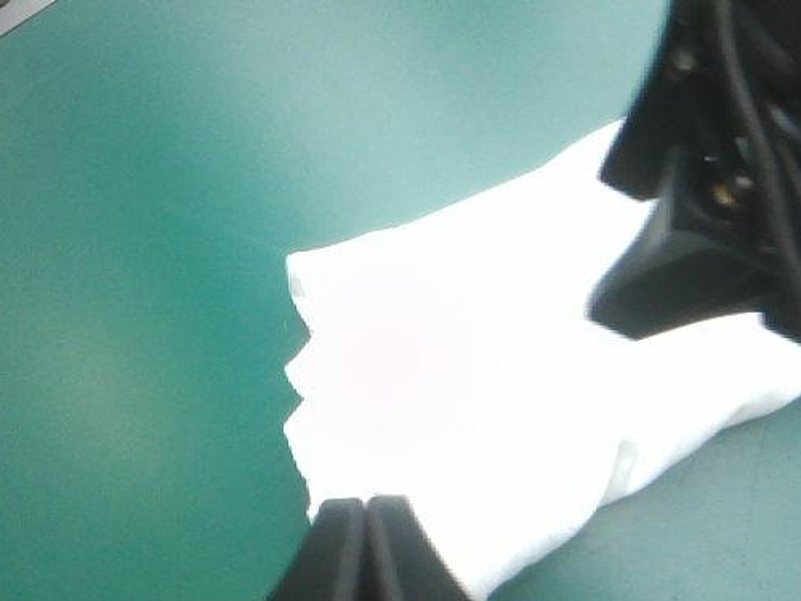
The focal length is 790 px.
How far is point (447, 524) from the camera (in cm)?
38.3
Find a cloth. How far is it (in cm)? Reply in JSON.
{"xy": [460, 385], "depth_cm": 40.7}
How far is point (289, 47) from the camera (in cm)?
50.2
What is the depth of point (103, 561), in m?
0.434
